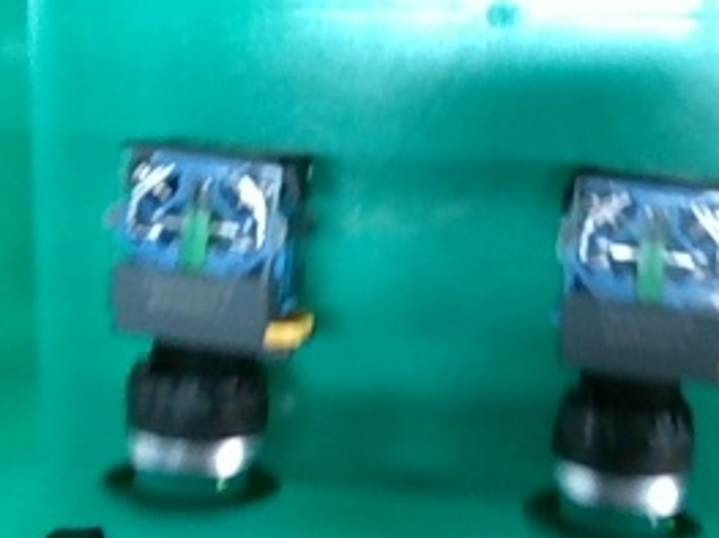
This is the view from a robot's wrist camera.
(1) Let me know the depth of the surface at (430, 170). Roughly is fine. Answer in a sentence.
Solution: That's 23 centimetres.
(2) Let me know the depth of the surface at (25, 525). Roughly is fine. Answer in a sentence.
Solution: That's 26 centimetres.
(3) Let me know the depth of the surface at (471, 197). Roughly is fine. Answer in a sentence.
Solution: That's 23 centimetres.
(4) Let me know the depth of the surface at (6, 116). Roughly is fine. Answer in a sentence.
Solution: That's 24 centimetres.
